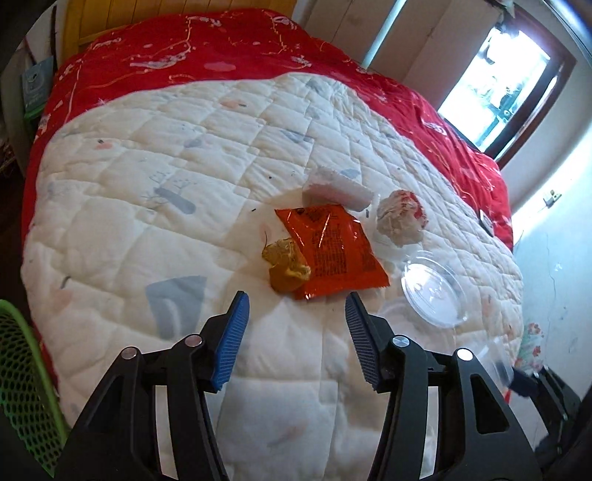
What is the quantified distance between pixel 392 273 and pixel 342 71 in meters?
1.097

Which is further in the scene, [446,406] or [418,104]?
[418,104]

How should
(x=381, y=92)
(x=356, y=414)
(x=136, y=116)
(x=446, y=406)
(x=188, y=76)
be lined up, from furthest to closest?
(x=381, y=92) > (x=188, y=76) > (x=136, y=116) > (x=356, y=414) > (x=446, y=406)

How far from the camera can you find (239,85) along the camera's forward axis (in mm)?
354

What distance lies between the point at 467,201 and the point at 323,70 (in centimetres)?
74.9

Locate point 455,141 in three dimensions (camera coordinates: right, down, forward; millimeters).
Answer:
(751, -462, 820)

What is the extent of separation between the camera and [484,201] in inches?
20.34

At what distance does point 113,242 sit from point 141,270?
0.115 ft

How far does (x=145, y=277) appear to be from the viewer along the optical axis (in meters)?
0.126

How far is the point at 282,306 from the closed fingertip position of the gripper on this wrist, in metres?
0.039

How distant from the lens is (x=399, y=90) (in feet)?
3.110

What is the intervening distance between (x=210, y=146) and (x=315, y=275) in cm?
18.8

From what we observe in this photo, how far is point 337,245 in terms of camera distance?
0.191 metres

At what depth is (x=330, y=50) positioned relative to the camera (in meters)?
1.011

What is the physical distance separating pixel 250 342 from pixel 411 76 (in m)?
1.942

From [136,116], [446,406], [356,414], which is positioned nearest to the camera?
[446,406]

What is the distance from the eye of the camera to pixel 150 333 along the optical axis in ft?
0.359

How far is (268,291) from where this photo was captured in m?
0.168

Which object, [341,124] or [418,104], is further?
[418,104]

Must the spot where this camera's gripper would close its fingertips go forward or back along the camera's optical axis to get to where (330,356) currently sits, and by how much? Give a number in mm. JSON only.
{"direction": "forward", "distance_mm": 22}

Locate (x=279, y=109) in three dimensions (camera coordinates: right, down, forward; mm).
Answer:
(-31, -221, 345)

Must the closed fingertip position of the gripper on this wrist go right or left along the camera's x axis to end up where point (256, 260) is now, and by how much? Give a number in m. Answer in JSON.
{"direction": "left", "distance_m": 0.032}

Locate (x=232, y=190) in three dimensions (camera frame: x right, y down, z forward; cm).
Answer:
(-6.3, -4.7, 21.3)

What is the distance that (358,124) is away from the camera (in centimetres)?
46.6

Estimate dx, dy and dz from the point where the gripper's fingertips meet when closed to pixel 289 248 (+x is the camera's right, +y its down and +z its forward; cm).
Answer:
(-0.5, -2.8, 2.5)

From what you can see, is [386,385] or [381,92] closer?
[386,385]

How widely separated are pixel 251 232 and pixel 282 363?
0.108 metres
